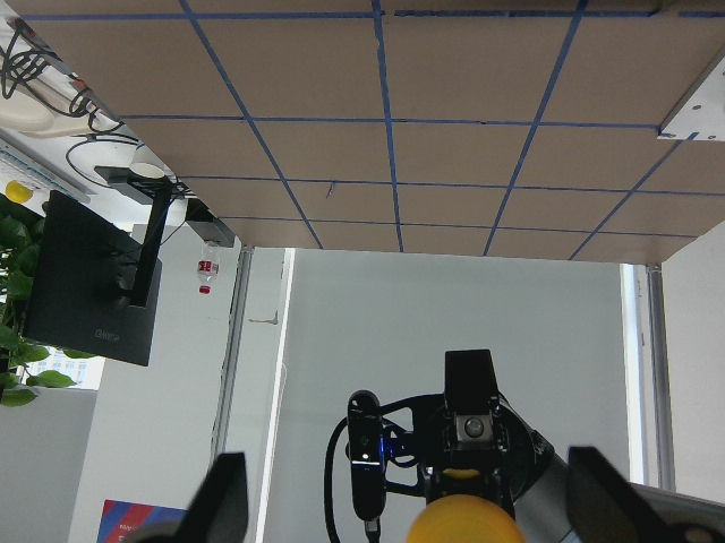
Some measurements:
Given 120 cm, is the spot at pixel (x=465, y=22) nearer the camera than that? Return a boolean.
True

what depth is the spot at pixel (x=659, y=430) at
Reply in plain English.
Estimated at 134.2 cm.

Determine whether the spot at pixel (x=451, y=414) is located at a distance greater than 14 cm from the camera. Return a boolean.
True

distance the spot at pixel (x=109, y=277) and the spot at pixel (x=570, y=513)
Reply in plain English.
I'd say 131.4 cm.

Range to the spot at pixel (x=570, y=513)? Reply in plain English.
It's about 14.6 cm away.

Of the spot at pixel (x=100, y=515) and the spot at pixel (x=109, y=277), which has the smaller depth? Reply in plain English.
That's the spot at pixel (x=109, y=277).

